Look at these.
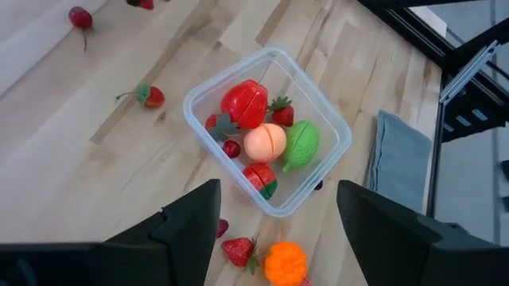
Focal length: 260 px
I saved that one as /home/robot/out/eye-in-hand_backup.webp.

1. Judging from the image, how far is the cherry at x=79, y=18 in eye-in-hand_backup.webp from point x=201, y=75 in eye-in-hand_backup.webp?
15.5 cm
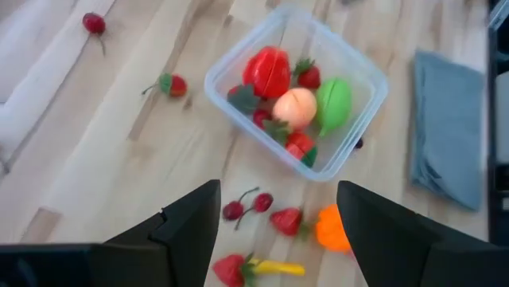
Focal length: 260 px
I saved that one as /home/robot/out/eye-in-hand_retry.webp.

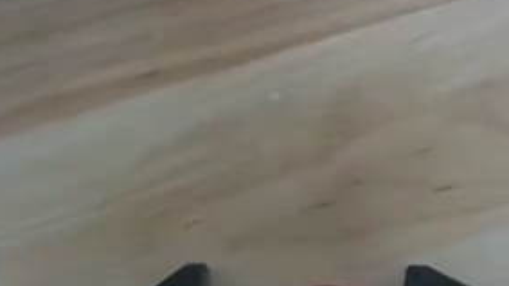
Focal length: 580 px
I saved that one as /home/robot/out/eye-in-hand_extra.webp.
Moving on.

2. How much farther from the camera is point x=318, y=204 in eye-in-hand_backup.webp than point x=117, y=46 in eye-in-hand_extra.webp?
26.5 cm
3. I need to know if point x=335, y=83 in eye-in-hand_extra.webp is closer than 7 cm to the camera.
nope
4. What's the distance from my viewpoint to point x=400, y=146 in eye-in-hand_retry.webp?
37.0 cm
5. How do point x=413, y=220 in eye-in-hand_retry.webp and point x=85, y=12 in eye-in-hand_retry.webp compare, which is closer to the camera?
point x=413, y=220 in eye-in-hand_retry.webp
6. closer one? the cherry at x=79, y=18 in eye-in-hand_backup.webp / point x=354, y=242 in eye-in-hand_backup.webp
point x=354, y=242 in eye-in-hand_backup.webp
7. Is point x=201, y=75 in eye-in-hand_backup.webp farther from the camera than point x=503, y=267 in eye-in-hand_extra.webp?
yep
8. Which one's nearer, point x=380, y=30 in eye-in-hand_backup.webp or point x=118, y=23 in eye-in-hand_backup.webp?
point x=118, y=23 in eye-in-hand_backup.webp
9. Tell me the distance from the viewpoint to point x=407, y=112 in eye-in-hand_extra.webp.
10.7 cm
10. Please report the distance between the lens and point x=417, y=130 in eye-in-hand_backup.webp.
50.5 cm
